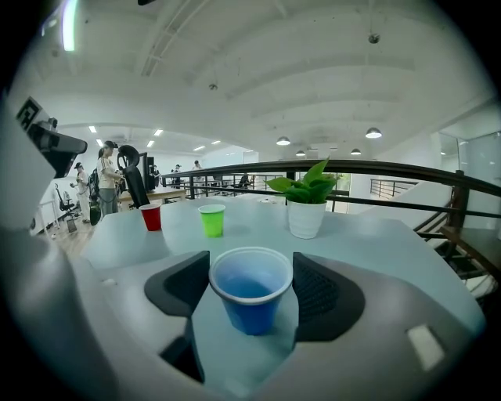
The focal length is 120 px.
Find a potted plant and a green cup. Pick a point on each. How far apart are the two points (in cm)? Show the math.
Potted plant: at (305, 205), depth ≈ 27.4 cm
Green cup: at (212, 220), depth ≈ 29.4 cm
Gap across the image ≈ 23.6 cm
Depth gap = 29.4 − 27.4 = 2.0 cm
Total distance = √(gap across the image² + depth gap²) = √(23.6² + 2.0²) = 23.7 cm
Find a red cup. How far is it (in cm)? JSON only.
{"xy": [151, 217], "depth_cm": 30.7}
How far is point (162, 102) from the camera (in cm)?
200.3
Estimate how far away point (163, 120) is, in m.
2.204
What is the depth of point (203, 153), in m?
5.361
